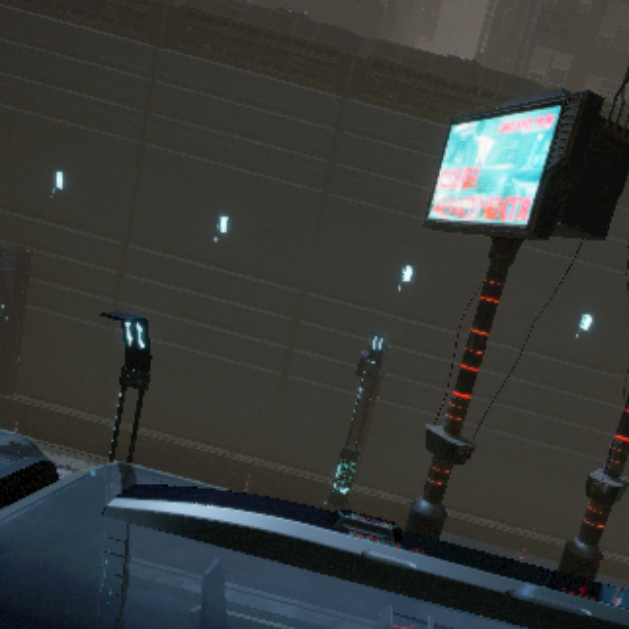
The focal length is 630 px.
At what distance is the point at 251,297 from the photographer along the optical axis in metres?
21.4

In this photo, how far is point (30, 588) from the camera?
4.84 meters

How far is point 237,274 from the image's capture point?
2150cm

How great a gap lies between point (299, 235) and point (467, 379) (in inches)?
526

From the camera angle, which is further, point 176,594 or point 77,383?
point 77,383

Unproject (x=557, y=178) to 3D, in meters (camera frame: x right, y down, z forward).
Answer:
(2.75, -1.49, 7.06)

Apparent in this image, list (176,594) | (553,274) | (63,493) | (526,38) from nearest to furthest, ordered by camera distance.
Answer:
(63,493), (176,594), (553,274), (526,38)

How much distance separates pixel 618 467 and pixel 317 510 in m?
5.66

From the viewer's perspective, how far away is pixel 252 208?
21497 mm

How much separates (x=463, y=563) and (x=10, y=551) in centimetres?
320

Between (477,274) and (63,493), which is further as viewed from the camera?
(477,274)

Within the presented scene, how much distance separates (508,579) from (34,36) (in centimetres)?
2302

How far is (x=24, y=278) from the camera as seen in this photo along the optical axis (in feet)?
73.4

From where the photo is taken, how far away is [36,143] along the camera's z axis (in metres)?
22.7

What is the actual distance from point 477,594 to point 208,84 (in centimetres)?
1995

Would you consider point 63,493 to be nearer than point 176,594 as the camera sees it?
Yes

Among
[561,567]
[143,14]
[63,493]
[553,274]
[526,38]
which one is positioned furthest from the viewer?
[526,38]

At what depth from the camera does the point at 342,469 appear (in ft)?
53.8

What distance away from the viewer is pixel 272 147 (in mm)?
21112

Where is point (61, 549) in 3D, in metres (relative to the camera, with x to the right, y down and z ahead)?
(-2.06, 1.95, 5.20)

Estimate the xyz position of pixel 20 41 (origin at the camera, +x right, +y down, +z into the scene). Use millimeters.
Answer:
(-8856, -8134, 22636)

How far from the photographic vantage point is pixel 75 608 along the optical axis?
223 inches

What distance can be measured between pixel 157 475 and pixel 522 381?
11.7 m
